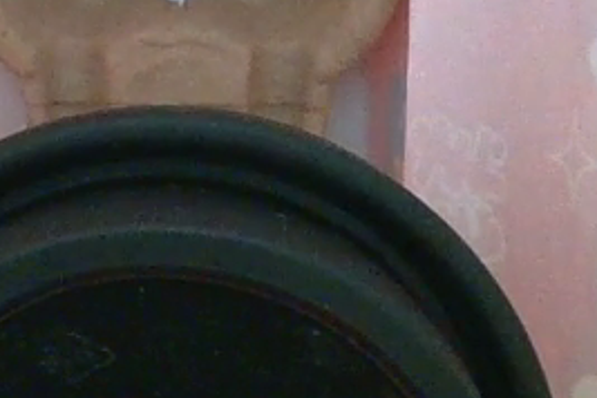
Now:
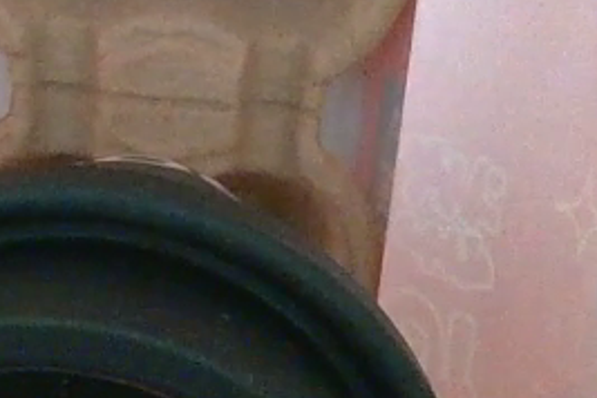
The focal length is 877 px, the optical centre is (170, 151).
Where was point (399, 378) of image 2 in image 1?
moved
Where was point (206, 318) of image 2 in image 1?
moved
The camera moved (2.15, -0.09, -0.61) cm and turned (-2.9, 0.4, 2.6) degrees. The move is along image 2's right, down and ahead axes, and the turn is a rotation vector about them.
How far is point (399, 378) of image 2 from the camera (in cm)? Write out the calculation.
In image 1: it moved, so can't triangulate
Depth ≈ 9.2 cm
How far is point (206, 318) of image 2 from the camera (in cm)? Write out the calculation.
In image 1: it moved, so can't triangulate
Depth ≈ 8.3 cm
